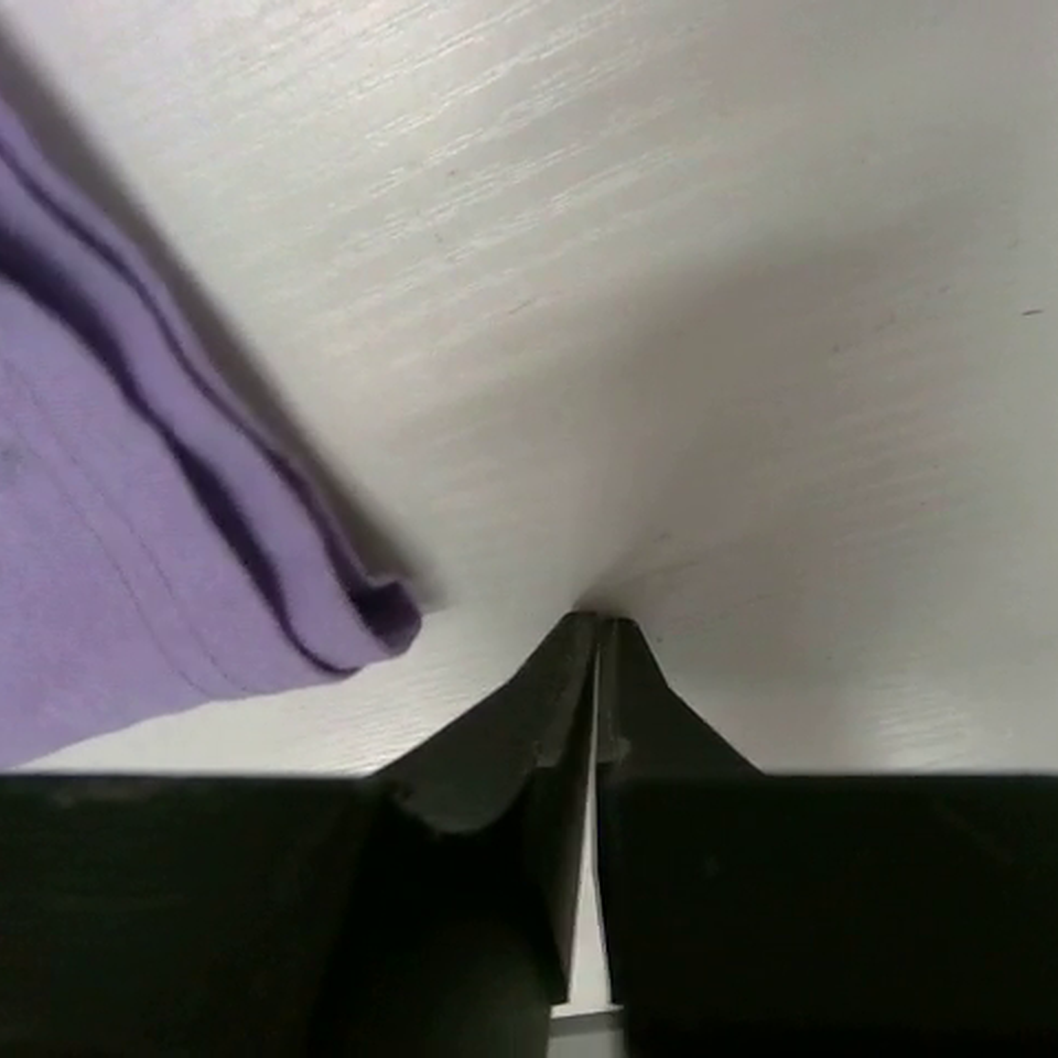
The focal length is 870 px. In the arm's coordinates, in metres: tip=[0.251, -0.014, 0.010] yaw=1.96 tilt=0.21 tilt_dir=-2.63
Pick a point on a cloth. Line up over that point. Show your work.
Cloth: at (139, 560)
Going straight down, the gripper lands at: (597, 629)
Error right in the picture: about -0.070 m
Error up in the picture: about 0.021 m
Picture right, in the arm's axes = (cos(yaw), sin(yaw)) = (cos(1.96), sin(1.96)) = (-0.379, 0.925)
Picture up, in the arm's axes = (-sin(yaw), cos(yaw)) = (-0.925, -0.379)
Move = error right * picture right + error up * picture up = -0.070 * (-0.379, 0.925) + 0.021 * (-0.925, -0.379) = (0.007, -0.073) m
New position = tip + move = (0.251, -0.014) + (0.007, -0.073) = (0.258, -0.087) m
Length of the move = sqrt(0.007^2 + (-0.073)^2) = 0.073 m
Already lined up (within 0.02 m)? 0.073 >= 0.02, so no
